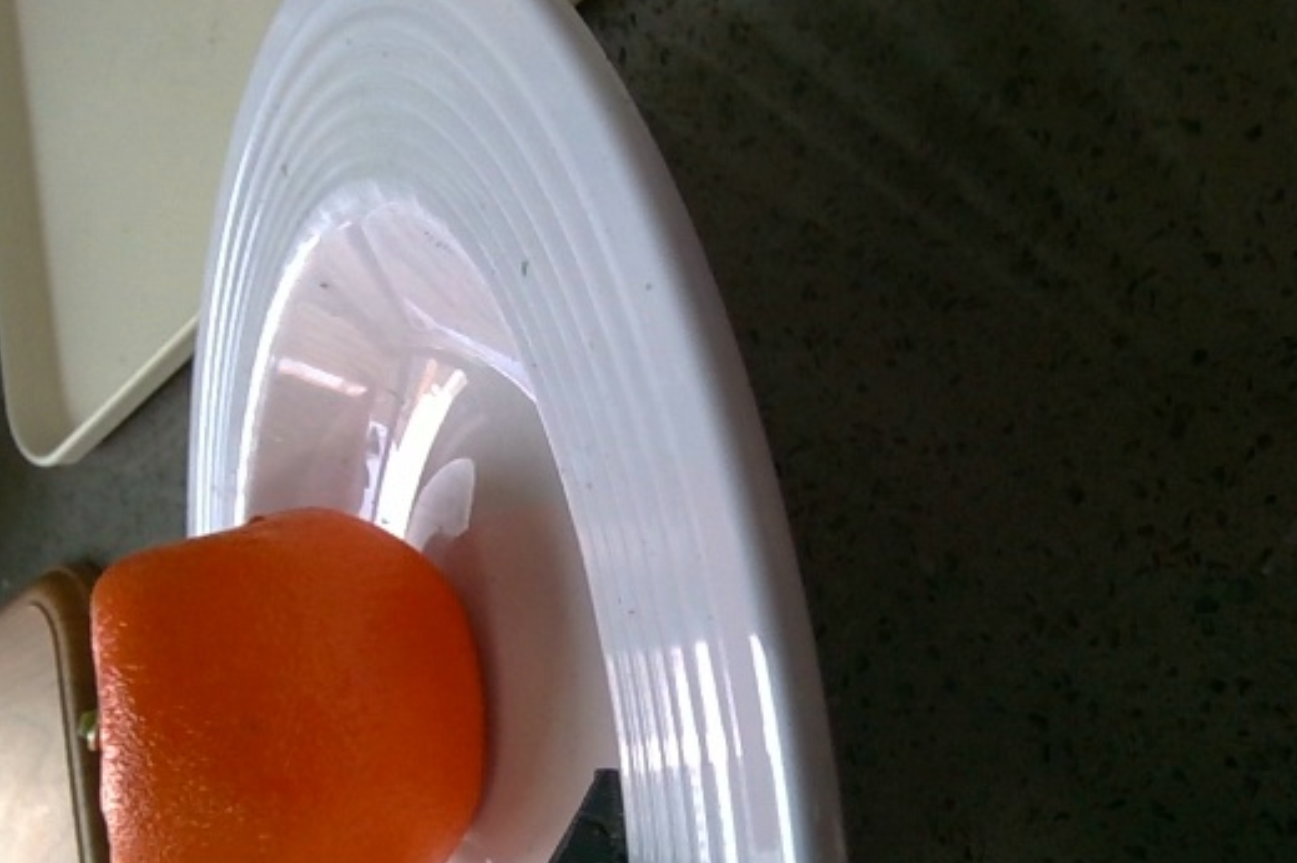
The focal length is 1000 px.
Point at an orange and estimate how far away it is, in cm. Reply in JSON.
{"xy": [285, 659], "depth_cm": 14.4}
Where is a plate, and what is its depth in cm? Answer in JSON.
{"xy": [507, 417], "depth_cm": 15.6}
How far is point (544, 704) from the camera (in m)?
0.156
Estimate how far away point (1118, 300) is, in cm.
12.4
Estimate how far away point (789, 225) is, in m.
0.152
